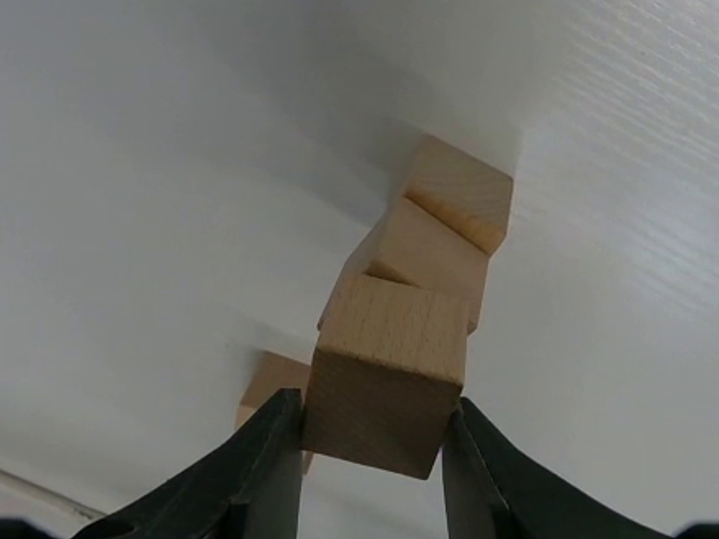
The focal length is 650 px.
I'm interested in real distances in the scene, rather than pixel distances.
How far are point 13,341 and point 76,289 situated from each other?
0.198ft

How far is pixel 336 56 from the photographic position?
0.180 metres

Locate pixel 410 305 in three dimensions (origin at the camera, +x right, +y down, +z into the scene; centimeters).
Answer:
(1.1, 0.8, 14.0)

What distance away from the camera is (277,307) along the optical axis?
0.803 ft

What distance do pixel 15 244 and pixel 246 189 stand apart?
11.0cm

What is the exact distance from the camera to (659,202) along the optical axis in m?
0.182

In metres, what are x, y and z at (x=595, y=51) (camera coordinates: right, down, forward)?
(0.059, -0.055, 0.163)

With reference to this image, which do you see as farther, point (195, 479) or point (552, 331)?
point (552, 331)

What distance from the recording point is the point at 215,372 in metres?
0.278

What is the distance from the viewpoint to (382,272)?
15.0 centimetres

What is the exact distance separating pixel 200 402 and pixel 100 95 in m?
0.145

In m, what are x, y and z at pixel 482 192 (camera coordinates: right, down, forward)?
(0.034, -0.021, 0.178)

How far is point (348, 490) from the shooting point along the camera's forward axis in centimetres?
31.0

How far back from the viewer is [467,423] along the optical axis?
116 millimetres

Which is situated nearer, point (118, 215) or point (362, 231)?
point (362, 231)

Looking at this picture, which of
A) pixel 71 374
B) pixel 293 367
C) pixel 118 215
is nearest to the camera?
pixel 118 215

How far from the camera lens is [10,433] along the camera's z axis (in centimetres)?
35.4

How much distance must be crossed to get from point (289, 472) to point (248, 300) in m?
0.137

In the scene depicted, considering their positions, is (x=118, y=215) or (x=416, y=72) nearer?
(x=416, y=72)

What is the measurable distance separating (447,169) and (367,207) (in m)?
0.037

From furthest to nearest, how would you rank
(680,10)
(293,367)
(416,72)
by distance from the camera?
(293,367) → (416,72) → (680,10)

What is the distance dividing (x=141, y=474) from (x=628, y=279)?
10.77 inches

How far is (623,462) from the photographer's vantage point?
9.92 inches
